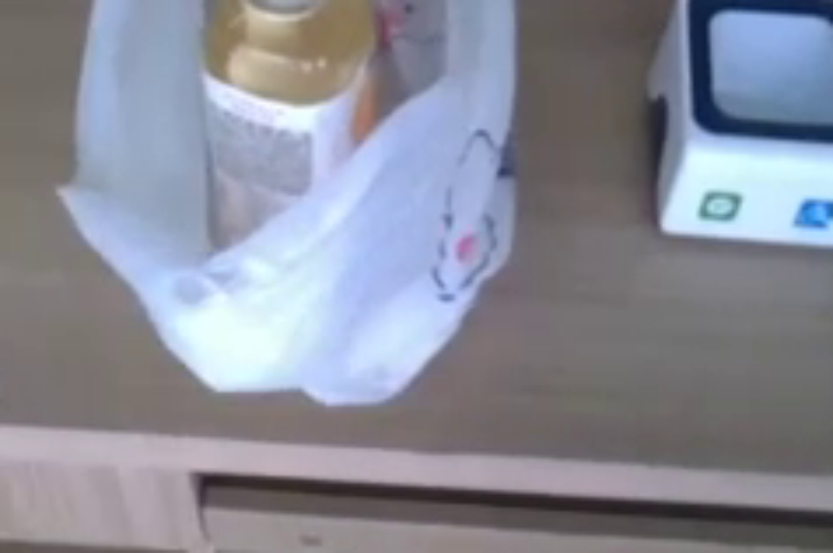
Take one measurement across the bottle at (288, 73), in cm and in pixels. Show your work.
Actual size ≈ 6.2 cm
Opposite edges: (204, 73), (369, 73)
Apparent size = 369 − 204 = 165 px
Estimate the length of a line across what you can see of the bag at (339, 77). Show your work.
Actual size ≈ 17.8 cm
Opposite edges: (82, 77), (512, 77)
Apparent size = 512 − 82 = 430 px
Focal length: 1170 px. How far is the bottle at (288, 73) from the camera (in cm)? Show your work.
Distance = focal length × actual size ÷ apparent size = 1170 × 6.2 ÷ 165 = 44.0 cm
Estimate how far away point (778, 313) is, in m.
0.538
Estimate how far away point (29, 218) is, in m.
0.569
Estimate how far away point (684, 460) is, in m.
0.495
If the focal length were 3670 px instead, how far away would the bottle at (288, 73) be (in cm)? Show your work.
Distance = focal length × actual size ÷ apparent size = 3670 × 6.2 ÷ 165 = 137.9 cm
